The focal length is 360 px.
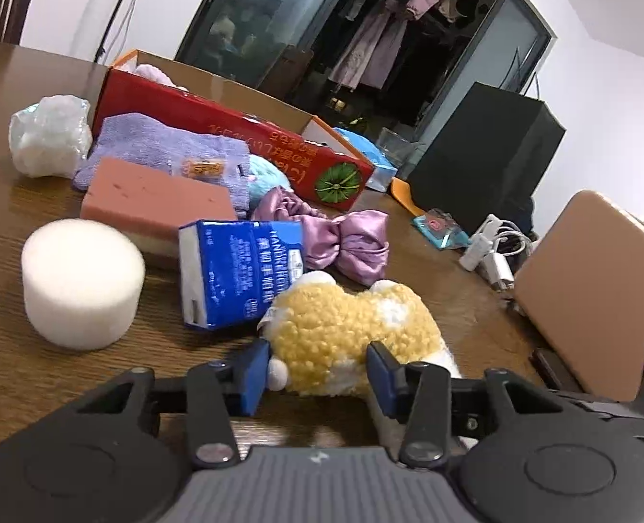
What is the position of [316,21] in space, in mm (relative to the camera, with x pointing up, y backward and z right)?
(1345, -1685, -30)

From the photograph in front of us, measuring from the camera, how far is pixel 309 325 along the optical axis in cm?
15.3

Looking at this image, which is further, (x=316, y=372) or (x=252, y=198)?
(x=252, y=198)

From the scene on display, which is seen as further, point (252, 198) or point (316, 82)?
point (316, 82)

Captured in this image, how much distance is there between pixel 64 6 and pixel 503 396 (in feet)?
5.869

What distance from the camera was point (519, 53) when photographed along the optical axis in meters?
2.130

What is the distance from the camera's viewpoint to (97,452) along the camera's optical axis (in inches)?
1.98

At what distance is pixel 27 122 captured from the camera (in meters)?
0.163

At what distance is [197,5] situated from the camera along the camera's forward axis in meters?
1.375

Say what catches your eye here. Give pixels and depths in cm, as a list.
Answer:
- tan case [605, 291]: 37.1 cm
- red open cardboard box [236, 133]: 33.0 cm
- purple satin bow [342, 238]: 29.2 cm

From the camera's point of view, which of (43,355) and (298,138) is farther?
(298,138)

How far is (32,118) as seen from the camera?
16.4 centimetres

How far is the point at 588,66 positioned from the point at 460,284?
3024 millimetres

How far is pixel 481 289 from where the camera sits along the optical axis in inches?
19.78

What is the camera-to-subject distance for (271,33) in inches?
67.65

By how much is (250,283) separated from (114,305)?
73 millimetres

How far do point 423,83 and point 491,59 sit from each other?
1.069 m

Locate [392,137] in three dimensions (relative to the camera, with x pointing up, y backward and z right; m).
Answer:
(0.267, -0.734, 0.151)
